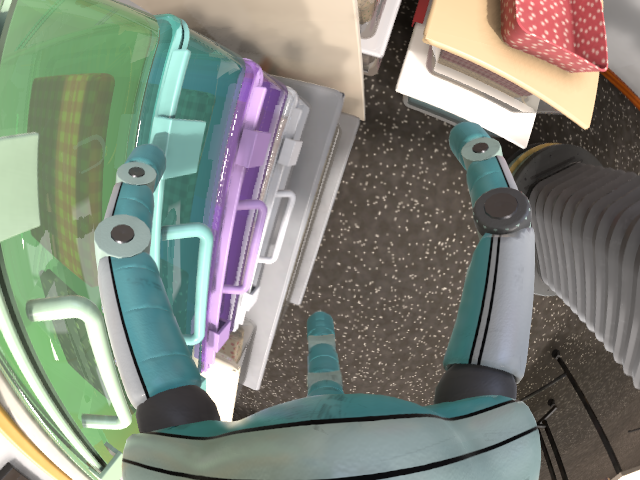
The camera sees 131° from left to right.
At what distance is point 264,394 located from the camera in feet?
5.15

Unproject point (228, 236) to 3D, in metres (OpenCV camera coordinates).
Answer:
(-0.086, -0.003, 0.255)

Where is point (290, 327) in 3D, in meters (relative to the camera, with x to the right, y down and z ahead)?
(-0.147, 0.435, 1.338)

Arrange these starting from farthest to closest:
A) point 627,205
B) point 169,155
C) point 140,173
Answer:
point 627,205 > point 169,155 > point 140,173

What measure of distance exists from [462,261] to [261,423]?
1194mm

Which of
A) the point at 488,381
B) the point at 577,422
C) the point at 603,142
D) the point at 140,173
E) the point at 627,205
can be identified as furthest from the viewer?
the point at 577,422

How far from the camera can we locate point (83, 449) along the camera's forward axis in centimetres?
9.5

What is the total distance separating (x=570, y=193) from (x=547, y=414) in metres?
1.61

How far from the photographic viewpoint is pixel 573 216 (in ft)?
1.51

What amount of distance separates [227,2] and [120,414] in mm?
524

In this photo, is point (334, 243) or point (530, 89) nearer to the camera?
point (530, 89)

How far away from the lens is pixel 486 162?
8.1 cm

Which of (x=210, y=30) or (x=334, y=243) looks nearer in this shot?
(x=210, y=30)

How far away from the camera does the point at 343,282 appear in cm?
119.9

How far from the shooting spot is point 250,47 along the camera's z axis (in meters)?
0.51

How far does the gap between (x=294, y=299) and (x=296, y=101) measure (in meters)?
0.69

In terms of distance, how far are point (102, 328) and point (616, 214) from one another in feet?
2.41

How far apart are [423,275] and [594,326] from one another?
0.73m

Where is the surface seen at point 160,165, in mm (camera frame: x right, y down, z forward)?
(-67, -31, 101)

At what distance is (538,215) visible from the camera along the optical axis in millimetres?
635

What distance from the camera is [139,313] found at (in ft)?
0.17

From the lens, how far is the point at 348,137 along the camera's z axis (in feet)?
2.30

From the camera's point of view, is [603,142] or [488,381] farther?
[603,142]
